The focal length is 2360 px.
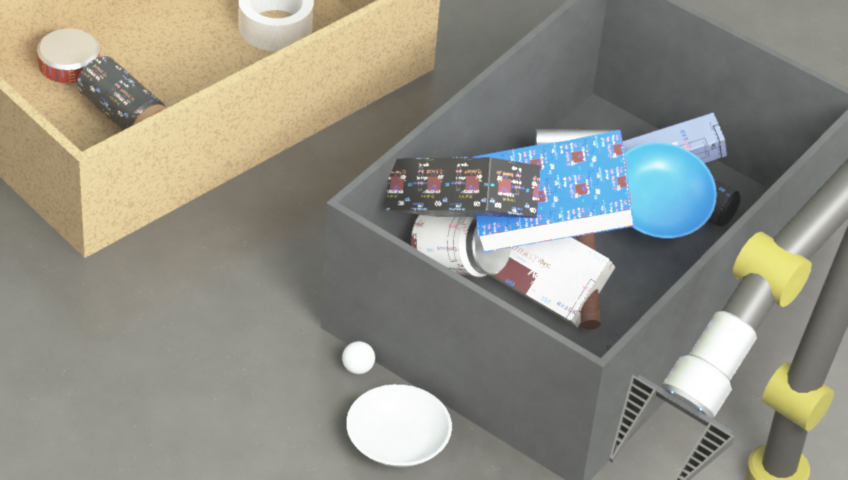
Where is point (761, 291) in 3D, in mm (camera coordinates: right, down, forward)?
(351, 53, 2453)

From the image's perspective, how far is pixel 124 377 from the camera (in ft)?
9.467

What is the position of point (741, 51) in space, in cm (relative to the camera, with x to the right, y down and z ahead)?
(41.4, -24.6, 308.1)

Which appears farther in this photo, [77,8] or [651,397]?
[77,8]

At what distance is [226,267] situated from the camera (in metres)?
3.027

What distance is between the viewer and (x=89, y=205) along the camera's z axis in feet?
9.732

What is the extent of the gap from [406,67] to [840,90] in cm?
61.6

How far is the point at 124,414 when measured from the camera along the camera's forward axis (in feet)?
9.332

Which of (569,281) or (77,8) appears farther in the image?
(77,8)

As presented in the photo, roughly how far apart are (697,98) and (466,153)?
0.349 metres

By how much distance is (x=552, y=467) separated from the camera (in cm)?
281.8

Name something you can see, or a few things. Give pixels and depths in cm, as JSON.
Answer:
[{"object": "bowl", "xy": [399, 425], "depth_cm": 285.4}]

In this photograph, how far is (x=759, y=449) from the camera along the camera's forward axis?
2823mm

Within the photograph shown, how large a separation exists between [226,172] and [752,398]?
0.754 metres

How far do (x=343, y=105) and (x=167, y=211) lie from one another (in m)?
0.301

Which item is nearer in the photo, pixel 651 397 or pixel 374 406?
pixel 651 397

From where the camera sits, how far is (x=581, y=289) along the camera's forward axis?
9.707 feet

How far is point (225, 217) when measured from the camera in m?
3.090
